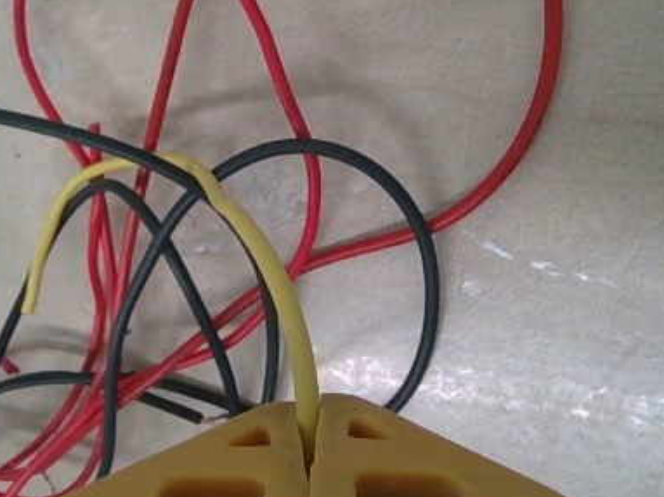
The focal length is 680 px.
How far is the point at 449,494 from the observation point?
7.4 cm

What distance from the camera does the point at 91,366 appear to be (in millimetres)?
207

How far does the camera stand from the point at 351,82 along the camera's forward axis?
148 mm

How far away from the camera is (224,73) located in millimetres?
161

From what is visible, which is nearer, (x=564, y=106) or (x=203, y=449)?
(x=203, y=449)

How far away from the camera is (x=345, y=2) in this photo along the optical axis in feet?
0.472

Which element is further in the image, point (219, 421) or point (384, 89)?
point (219, 421)

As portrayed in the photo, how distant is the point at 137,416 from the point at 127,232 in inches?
2.30

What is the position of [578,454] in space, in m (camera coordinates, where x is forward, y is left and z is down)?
(0.150, -0.052, 0.043)

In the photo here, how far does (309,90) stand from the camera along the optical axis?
0.503ft

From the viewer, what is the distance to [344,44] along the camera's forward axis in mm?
147

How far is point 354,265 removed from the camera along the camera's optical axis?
16.1 cm

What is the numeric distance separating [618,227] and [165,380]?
0.126 m

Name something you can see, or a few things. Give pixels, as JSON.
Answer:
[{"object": "black cable", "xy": [427, 250]}, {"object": "yellow cable", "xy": [260, 250]}]

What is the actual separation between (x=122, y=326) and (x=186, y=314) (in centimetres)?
2.0

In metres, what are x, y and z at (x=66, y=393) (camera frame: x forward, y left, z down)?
(0.218, 0.084, 0.046)

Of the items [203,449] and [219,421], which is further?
[219,421]

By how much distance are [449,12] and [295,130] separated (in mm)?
43
